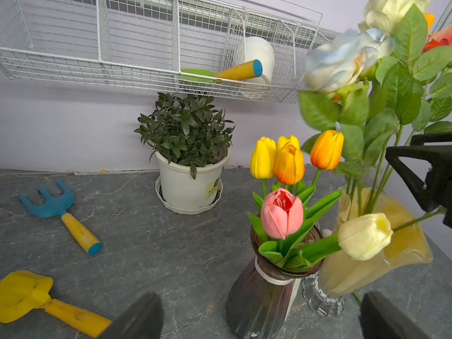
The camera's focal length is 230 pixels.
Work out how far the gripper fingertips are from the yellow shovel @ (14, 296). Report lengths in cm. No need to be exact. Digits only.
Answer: 45
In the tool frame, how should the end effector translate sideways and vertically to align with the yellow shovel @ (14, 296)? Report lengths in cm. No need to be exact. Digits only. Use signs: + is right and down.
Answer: (-35, 22)
